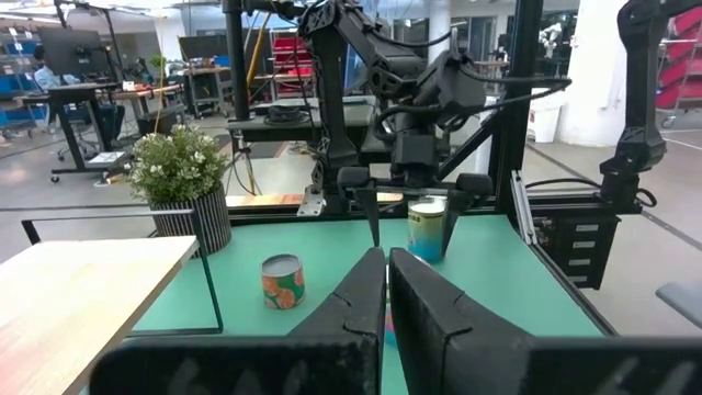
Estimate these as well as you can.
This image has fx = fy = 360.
[request] What is the distance between the camera and the point at (351, 362), in centimeters? Reply in plain English.
[reply] The estimated depth of the point at (351, 362) from the camera is 3.5 centimeters.
[request] Estimate how far from the lens the point at (437, 70) is. In centimeters, please. Reply in plain English.
[reply] The point at (437, 70) sits 41.1 centimeters from the camera.
[request] Range to the point at (436, 353), in centimeters? Reply in plain English.
[reply] Seen from the camera, the point at (436, 353) lies at a depth of 6.2 centimeters.
